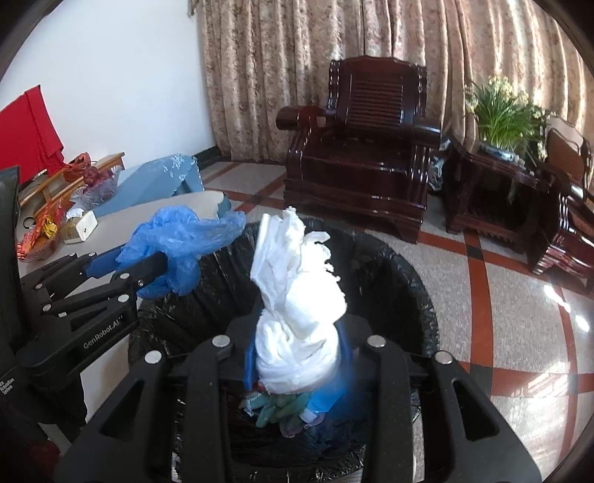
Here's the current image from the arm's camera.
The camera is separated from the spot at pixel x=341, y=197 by 1129 millimetres.
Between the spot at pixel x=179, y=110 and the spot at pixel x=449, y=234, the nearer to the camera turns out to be the spot at pixel x=449, y=234.
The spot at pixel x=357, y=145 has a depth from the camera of 1304 millimetres.
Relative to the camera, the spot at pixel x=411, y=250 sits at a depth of 1019 millimetres.
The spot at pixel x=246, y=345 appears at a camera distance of 78 millimetres.
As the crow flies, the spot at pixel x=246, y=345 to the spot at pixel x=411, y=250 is 1101 millimetres.
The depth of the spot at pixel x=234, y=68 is 1643 millimetres.
